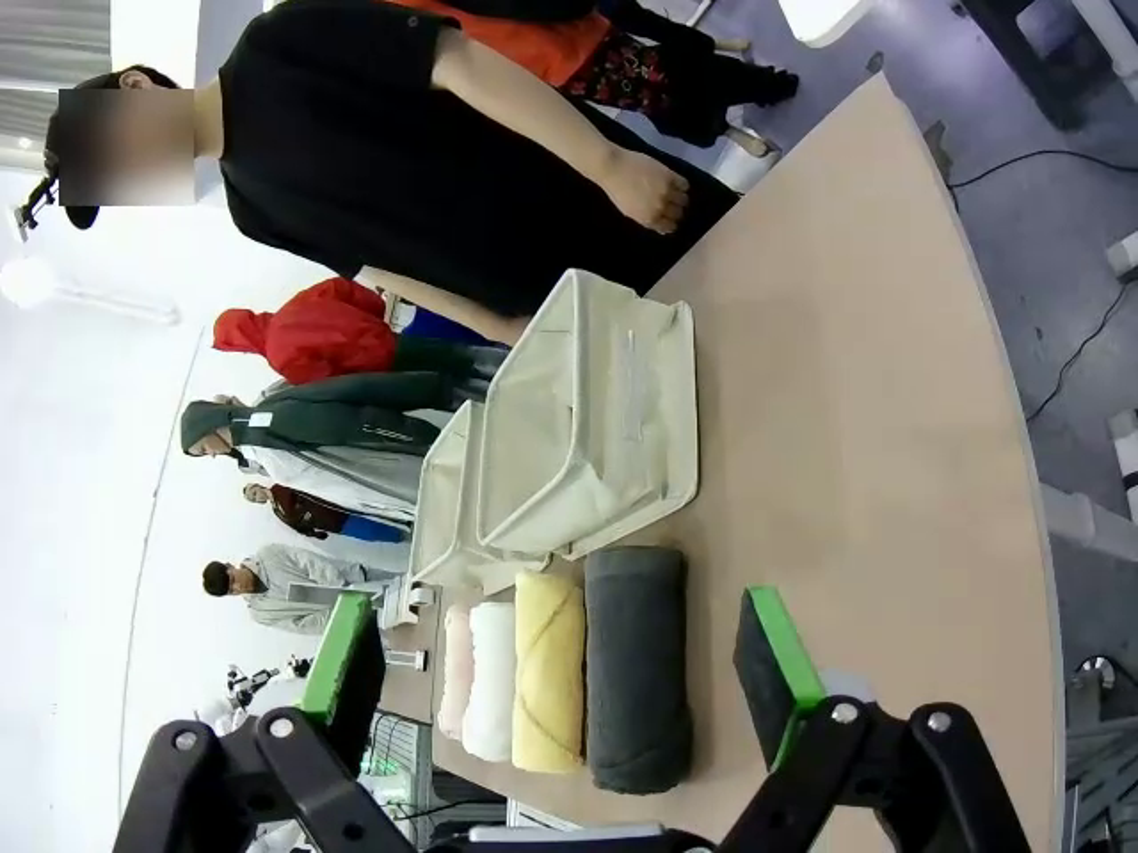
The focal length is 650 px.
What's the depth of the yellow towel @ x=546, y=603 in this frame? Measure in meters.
The camera is 0.683 meters from the yellow towel @ x=546, y=603.

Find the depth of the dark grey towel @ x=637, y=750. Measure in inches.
Looks like 18.0 inches.

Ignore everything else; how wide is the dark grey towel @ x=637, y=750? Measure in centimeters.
8.2 centimeters or so.

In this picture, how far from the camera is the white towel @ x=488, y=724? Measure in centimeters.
Maybe 76.1 centimeters.

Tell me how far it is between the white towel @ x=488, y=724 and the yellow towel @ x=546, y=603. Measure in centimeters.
My estimate is 21.5 centimeters.

